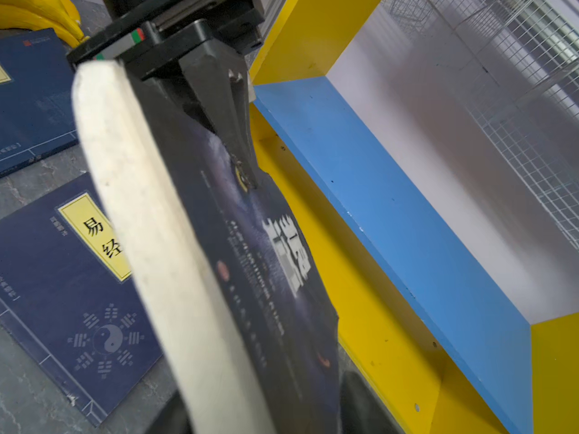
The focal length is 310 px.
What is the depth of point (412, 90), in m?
0.603
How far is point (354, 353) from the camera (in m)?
0.431
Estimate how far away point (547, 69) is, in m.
0.448
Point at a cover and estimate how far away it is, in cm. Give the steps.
Position in the image: (43, 266)
Edges: (12, 214), (150, 367)
Size in pixels = sqrt((150 - 12)**2 + (367 - 214)**2) = 206 px
Actual size ~ 18.3 cm
Depth = focal length * actual size / size in pixels = 310 * 18.3 / 206 = 27.5 cm
